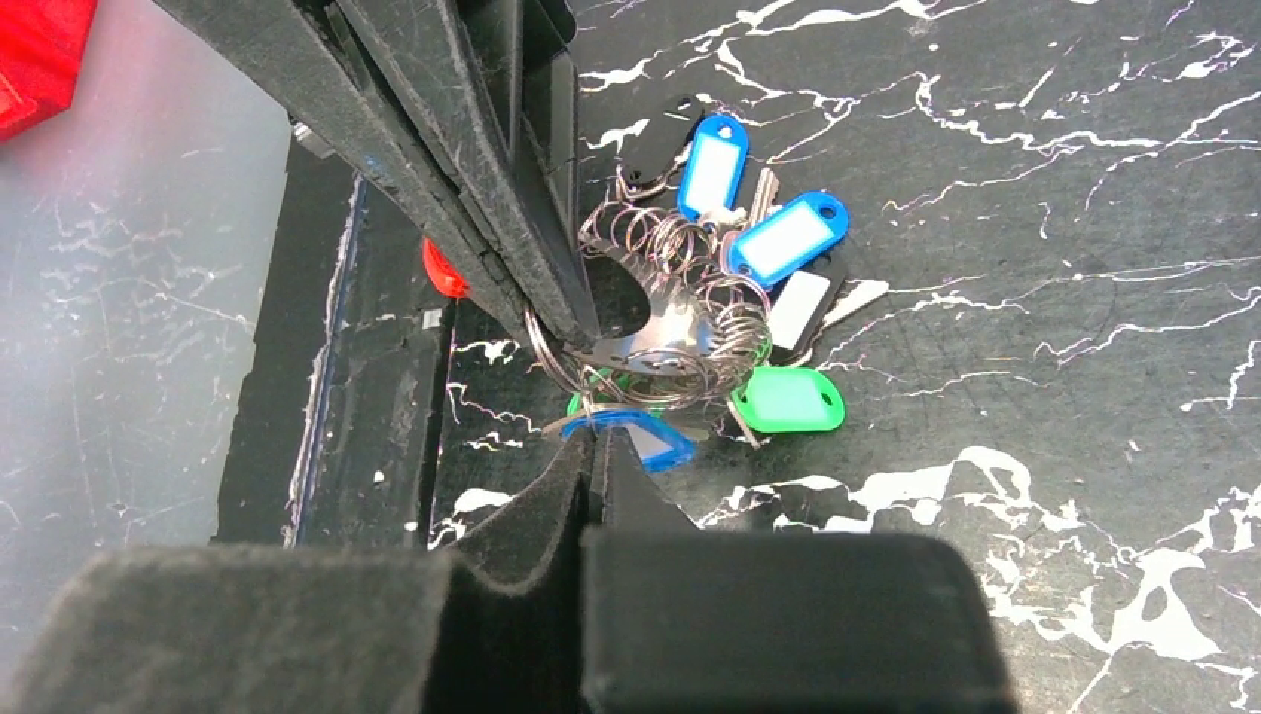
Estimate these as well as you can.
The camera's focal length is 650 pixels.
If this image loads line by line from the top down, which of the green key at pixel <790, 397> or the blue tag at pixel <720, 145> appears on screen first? the blue tag
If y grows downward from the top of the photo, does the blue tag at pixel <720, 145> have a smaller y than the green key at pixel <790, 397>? yes
